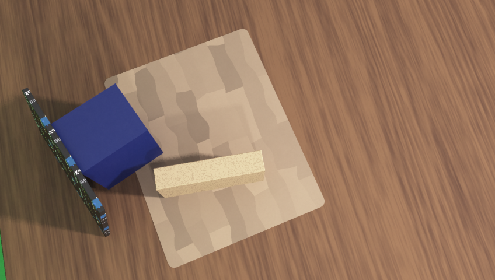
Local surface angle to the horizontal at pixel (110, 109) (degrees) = 0°
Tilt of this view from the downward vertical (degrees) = 16°
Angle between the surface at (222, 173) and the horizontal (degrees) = 0°
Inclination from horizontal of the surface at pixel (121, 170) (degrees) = 90°
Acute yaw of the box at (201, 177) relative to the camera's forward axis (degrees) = 80°
